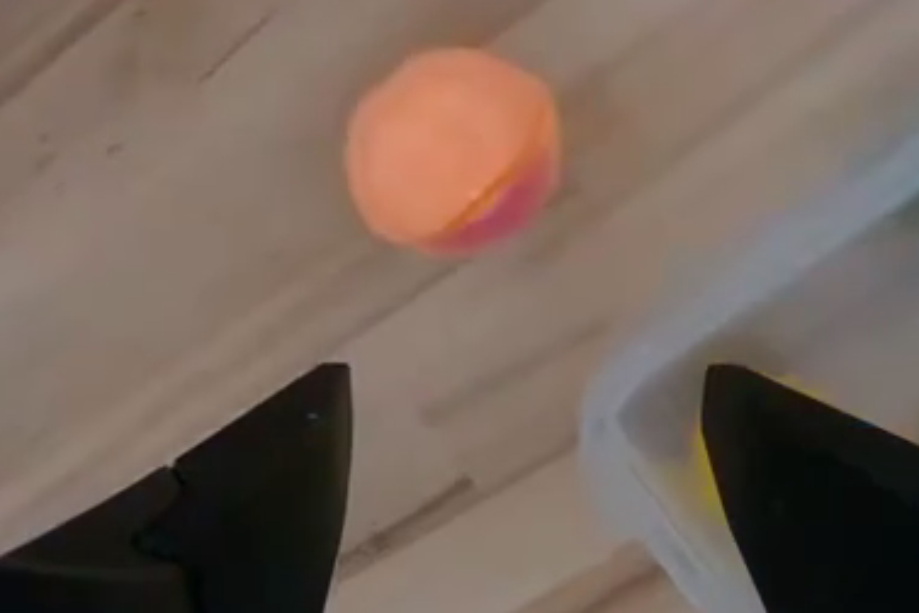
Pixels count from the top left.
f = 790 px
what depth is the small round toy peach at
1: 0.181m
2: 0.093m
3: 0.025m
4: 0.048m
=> 1: 0.181m
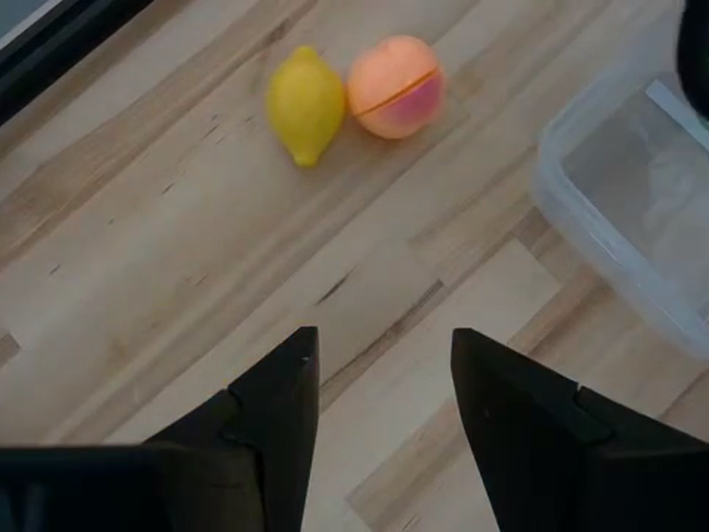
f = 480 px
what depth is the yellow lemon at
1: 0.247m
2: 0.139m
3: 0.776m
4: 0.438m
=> 1: 0.247m
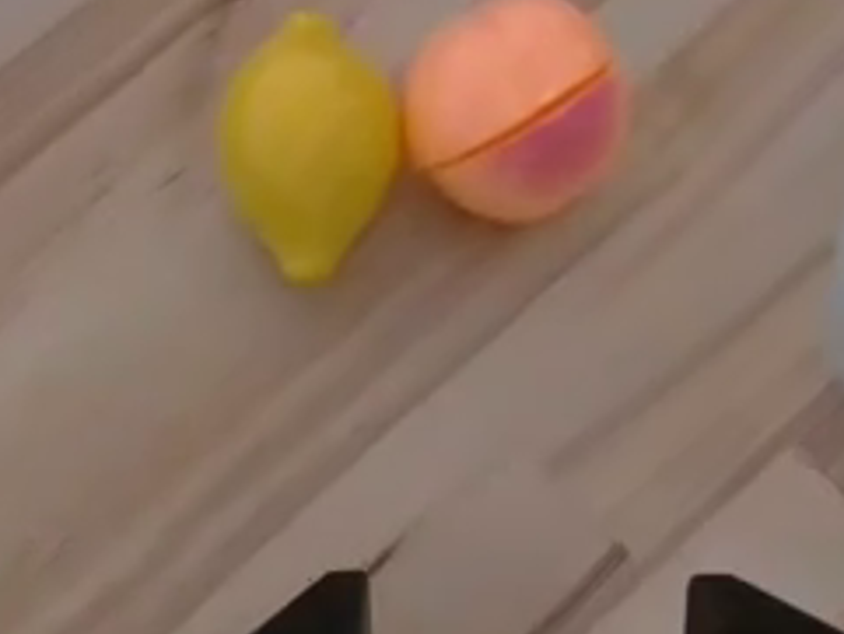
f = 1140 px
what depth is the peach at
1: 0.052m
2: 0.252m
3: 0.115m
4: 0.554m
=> 2: 0.252m
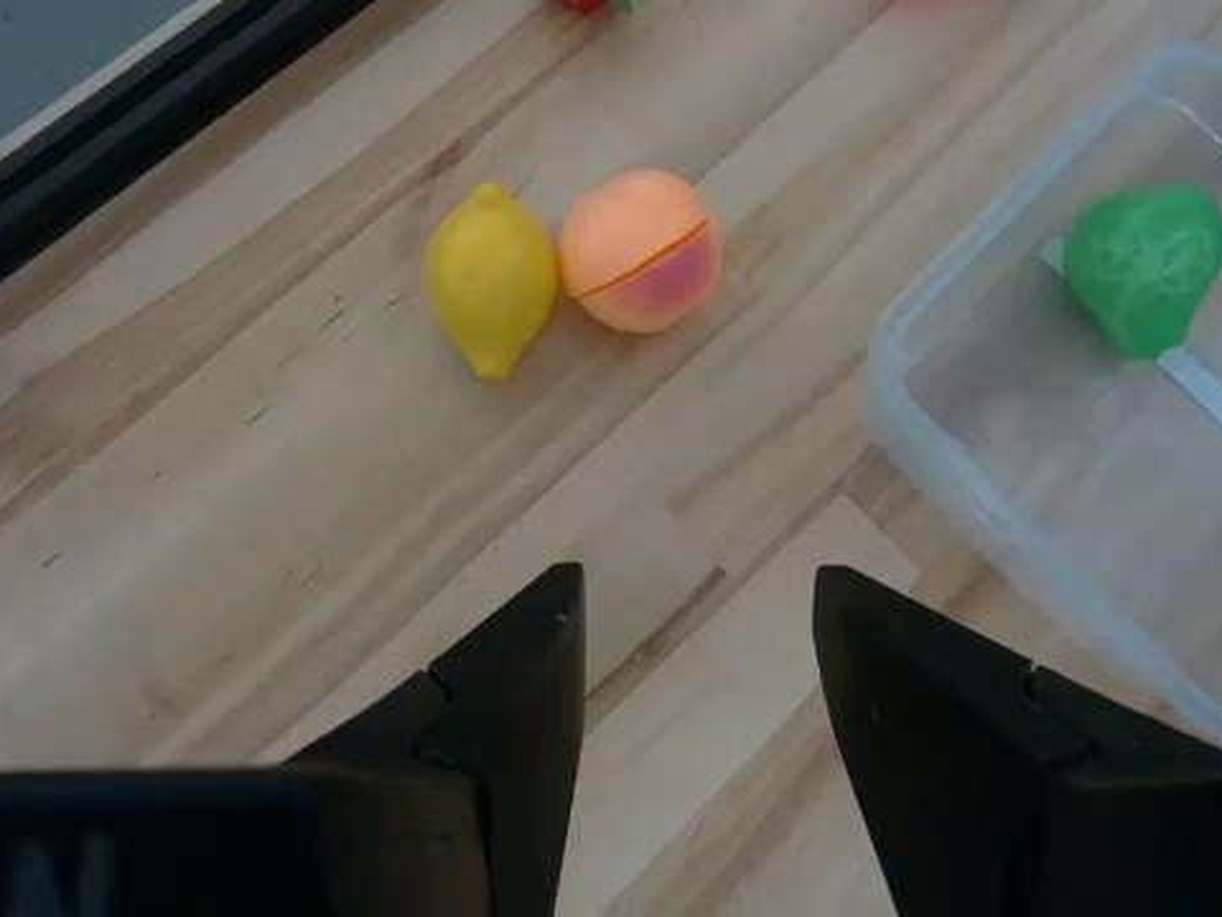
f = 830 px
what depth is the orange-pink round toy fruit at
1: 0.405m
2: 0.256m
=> 2: 0.256m
